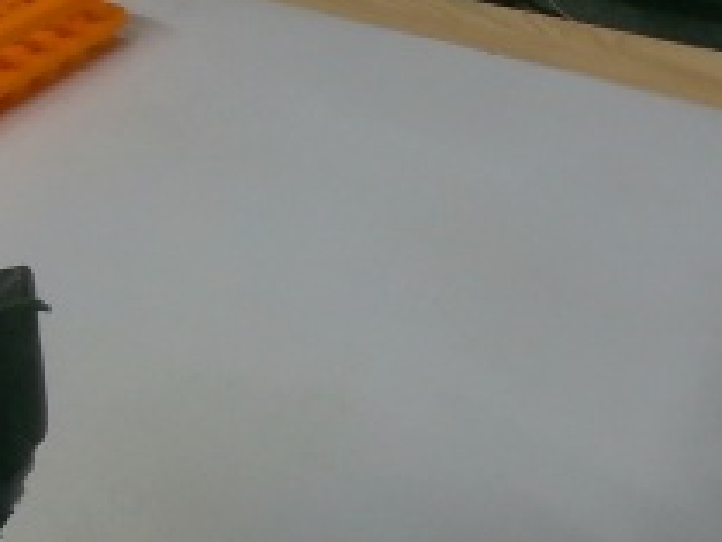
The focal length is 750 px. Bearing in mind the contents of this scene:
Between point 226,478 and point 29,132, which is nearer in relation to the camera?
point 226,478

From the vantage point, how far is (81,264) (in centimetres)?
32.3

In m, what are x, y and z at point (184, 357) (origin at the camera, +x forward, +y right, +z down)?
(0.280, -0.066, 0.032)

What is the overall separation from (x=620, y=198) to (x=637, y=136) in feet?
0.164

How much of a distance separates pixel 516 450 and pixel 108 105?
0.302 m

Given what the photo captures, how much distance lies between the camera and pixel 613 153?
0.353 m

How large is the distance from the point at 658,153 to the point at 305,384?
0.201 meters

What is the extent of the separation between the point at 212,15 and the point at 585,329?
1.126 feet

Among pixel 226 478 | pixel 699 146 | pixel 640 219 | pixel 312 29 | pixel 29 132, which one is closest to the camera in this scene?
pixel 226 478

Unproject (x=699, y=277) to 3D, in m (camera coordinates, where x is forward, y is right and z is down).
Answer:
(0.292, 0.129, 0.003)

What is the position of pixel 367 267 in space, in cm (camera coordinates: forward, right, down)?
(30.9, 0.3, -0.2)

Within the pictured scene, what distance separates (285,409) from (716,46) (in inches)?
65.83

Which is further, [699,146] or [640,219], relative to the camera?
[699,146]

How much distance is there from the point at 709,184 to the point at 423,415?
0.573 ft

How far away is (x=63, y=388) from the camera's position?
27.4 centimetres

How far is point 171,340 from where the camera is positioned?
0.942ft

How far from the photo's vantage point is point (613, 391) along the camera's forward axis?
0.842 ft

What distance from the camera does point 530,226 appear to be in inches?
12.59

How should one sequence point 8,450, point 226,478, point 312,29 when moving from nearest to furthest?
point 8,450 < point 226,478 < point 312,29

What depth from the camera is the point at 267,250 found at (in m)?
0.321

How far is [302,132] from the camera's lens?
1.264ft

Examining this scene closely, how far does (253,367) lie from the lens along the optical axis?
0.275 m

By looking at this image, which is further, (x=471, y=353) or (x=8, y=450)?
(x=471, y=353)
